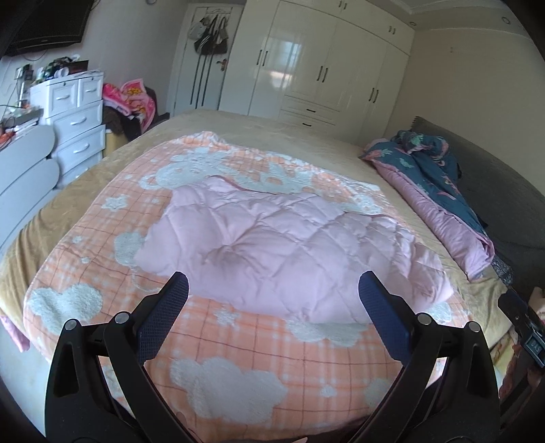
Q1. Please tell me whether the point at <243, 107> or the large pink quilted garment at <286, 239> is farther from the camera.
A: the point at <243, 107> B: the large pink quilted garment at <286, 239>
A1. A: the point at <243, 107>

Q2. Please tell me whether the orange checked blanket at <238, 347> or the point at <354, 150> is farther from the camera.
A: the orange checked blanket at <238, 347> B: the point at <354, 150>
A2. B: the point at <354, 150>

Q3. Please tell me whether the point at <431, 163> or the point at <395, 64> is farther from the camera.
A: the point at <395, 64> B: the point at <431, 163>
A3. A: the point at <395, 64>

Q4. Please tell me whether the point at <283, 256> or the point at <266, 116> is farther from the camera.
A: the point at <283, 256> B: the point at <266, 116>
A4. B: the point at <266, 116>

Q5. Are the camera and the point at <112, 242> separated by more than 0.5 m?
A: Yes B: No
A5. B: No

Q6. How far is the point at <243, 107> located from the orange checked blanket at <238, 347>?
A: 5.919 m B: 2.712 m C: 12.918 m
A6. B: 2.712 m

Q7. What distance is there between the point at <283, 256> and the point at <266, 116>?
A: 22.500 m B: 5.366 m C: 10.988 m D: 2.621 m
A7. D: 2.621 m

